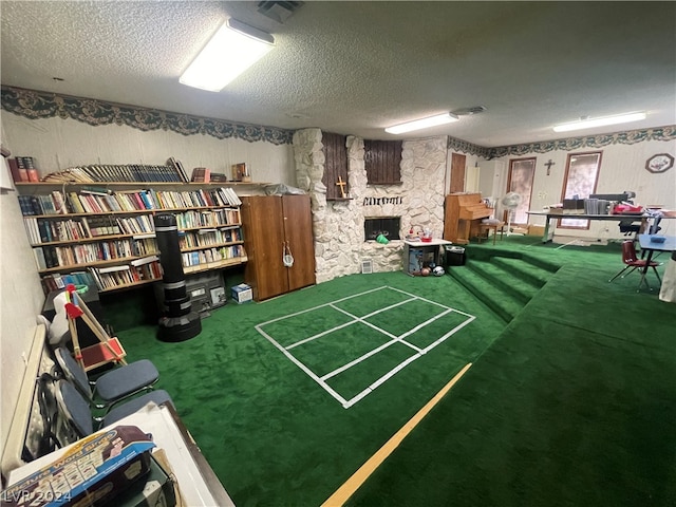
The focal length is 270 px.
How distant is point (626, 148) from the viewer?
5875 millimetres

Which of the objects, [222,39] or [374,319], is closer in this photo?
[222,39]

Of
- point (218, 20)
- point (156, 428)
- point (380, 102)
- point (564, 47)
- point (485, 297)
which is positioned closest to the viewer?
point (156, 428)

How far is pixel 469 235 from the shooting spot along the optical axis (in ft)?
19.3

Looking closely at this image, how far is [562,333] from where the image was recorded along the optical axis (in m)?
2.31

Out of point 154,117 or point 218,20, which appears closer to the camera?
point 218,20

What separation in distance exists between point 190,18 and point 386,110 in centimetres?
250

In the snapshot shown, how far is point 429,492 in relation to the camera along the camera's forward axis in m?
1.19

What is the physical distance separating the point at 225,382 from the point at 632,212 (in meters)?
6.70

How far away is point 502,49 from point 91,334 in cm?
445

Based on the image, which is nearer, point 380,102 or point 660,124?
point 380,102

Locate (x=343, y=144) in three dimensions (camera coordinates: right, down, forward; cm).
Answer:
(11, -209, 518)

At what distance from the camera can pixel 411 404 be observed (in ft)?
7.06

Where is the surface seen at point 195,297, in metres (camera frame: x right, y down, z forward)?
(-2.00, 0.62, 3.80)

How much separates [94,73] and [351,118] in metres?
2.86

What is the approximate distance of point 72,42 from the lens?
188cm

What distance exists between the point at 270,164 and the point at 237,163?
23.5 inches

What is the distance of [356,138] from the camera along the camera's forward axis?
17.2 feet

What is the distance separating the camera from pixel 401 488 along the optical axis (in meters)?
1.23

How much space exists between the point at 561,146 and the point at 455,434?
7.86m

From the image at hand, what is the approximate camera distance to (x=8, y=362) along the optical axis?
1188mm

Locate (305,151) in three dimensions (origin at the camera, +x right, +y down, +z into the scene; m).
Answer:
(-0.56, -1.78, 4.71)

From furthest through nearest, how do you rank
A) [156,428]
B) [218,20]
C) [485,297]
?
[485,297], [218,20], [156,428]
